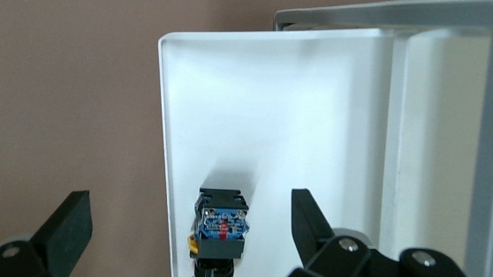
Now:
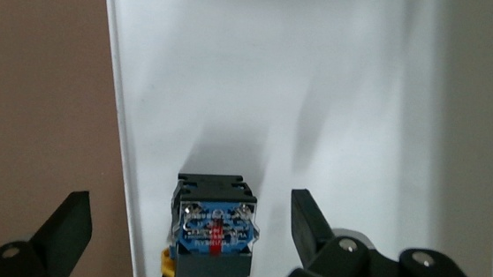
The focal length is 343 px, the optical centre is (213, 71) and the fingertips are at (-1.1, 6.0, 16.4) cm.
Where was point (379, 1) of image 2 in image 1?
[334, 81]
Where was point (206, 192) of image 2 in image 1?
[218, 202]
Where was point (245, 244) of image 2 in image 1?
[240, 234]
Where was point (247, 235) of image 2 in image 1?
[242, 229]
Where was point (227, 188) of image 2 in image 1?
[230, 199]
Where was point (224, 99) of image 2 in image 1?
[231, 142]
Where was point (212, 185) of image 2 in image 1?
[221, 197]
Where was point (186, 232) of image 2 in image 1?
[206, 226]
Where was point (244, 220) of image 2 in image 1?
[240, 220]
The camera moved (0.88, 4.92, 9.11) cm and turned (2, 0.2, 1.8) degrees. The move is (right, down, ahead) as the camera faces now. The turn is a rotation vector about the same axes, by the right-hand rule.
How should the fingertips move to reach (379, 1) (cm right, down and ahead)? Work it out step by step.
Same point in image 1: (334, 81)
Lens distortion: small
Corrected for the turn = (334, 81) rotated by (-2, -0.2, -1.8) degrees = (333, 89)
Shift in y = 89 - 1 = 88 px
Pixels from centre = 89 - 71 = 18 px
Depth = (focal length · move down - pixels from centre · move ahead) / shift = (343 · 4.92 - 18 · 9.11) / 88 = (1687.56 - 163.98) / 88 = 1523.58 / 88 = 17.3 cm
Right of the camera = (x - centre x) · depth / focal length = (379 - 213) · 17.3 / 343 = 8.4 cm
Down from the camera = (y - centre y) · depth / focal length = (1 - 71) · 17.3 / 343 = -3.5 cm
Offset = (right, down, depth) - fingertips = (8.4, -3.5, 17.3) - (-1.1, 6.0, 16.4) = (9.5, -9.5, 0.9) cm
Between the fingers? no
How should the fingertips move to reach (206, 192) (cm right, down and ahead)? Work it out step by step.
Same point in image 1: (218, 202)
Lens distortion: small
Corrected for the turn = (218, 202) rotated by (-2, -0.2, -1.8) degrees = (221, 216)
Shift in y = 216 - 192 = 24 px
Pixels from centre = 216 - 71 = 145 px
Depth = (focal length · move down - pixels from centre · move ahead) / shift = (343 · 4.92 - 145 · 9.11) / 24 = (1687.56 - 1320.95) / 24 = 366.61 / 24 = 15.3 cm
Right of the camera = (x - centre x) · depth / focal length = (206 - 213) · 15.3 / 343 = -0.3 cm
Down from the camera = (y - centre y) · depth / focal length = (192 - 71) · 15.3 / 343 = 5.4 cm
Offset = (right, down, depth) - fingertips = (-0.3, 5.4, 15.3) - (-1.1, 6.0, 16.4) = (0.8, -0.6, -1.1) cm
Between the fingers? yes
